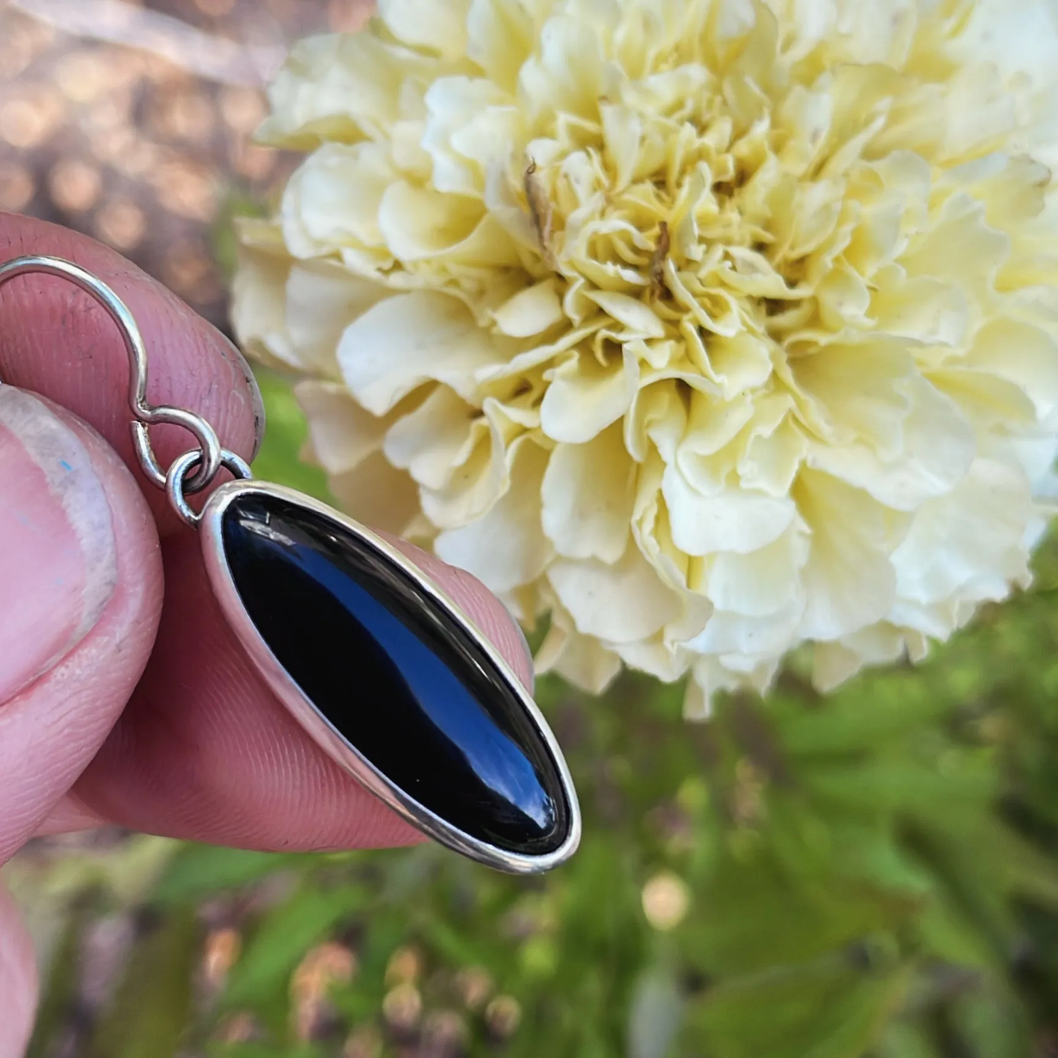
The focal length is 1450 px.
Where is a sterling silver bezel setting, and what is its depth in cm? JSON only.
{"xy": [328, 730], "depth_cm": 7.7}
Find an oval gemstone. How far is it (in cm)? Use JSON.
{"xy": [396, 673], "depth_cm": 7.7}
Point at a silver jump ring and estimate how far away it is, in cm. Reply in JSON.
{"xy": [184, 488], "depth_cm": 8.2}
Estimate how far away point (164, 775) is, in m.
0.099
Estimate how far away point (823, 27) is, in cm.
8.2
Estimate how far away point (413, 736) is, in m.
0.077
